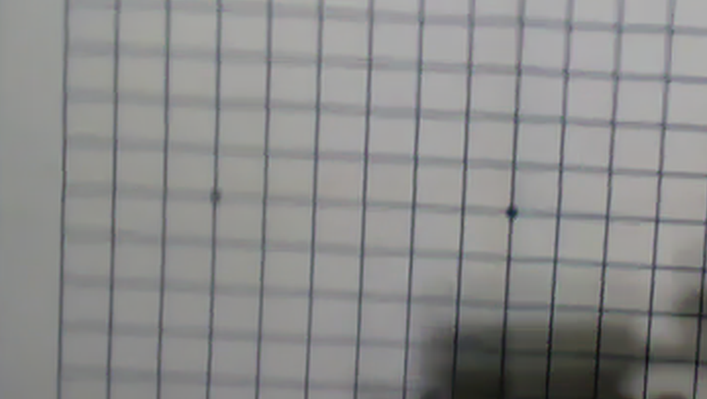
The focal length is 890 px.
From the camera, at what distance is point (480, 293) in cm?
42.1

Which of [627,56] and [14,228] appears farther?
[14,228]

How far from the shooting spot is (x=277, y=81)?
426 millimetres

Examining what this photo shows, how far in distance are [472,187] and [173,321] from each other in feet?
0.516

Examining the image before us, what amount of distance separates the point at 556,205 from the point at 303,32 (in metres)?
0.145

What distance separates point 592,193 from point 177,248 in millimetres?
200

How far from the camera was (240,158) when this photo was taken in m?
0.429

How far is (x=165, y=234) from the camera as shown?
1.423 feet

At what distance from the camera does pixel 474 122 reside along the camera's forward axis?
1.372 ft

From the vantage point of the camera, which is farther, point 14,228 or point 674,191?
point 14,228

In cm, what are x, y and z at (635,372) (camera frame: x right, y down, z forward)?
(13.6, 8.3, 41.6)

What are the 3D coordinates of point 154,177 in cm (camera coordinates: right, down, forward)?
(-9.4, -1.0, 43.3)

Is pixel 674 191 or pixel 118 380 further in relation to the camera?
pixel 118 380

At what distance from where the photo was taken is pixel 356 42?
16.63 inches

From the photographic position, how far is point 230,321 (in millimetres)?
433

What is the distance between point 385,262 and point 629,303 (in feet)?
0.389

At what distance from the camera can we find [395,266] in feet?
1.392

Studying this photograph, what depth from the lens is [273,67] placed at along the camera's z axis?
0.426 m

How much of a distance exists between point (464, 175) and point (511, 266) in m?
0.049

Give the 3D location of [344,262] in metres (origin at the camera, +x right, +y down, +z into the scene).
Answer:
(-0.004, 0.030, 0.426)

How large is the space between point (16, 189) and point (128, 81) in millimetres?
74
